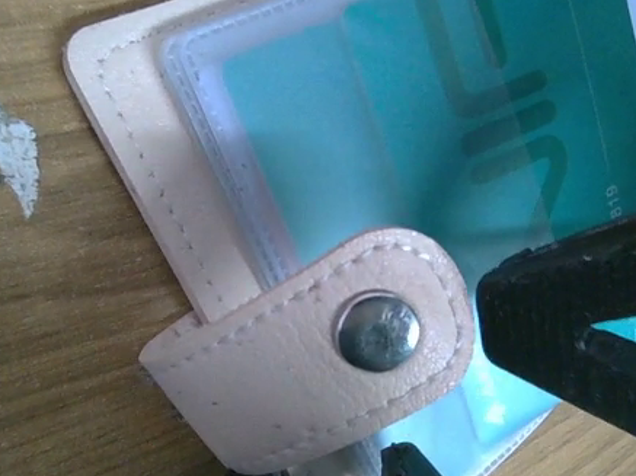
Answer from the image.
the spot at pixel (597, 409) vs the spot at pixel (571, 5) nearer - the spot at pixel (597, 409)
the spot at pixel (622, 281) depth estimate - 6.8 centimeters
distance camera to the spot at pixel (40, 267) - 7.7 centimeters
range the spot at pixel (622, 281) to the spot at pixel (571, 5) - 5.7 centimeters
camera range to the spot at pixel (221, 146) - 8.5 centimeters
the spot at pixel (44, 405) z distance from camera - 7.8 centimeters
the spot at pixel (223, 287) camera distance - 8.7 centimeters
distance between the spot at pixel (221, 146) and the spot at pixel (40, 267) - 3.0 centimeters
